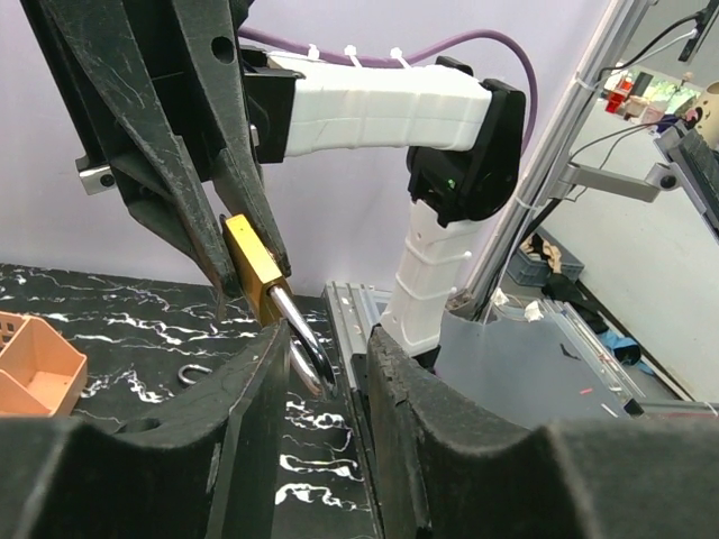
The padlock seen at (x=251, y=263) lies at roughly 14.9cm from the camera.
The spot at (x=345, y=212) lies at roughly 83.5cm from the camera.
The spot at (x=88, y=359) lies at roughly 61.1cm from the camera.
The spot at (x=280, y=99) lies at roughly 29.7cm from the camera.
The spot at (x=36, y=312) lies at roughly 64.9cm from the camera.
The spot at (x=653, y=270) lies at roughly 253.5cm from the camera.
